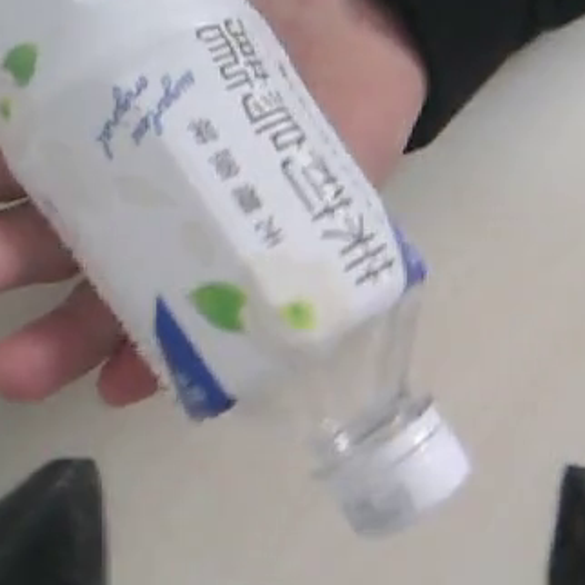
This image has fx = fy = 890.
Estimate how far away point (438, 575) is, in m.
0.315
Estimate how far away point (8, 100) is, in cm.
13.0
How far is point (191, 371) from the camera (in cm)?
13.1
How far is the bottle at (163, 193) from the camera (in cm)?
13.5
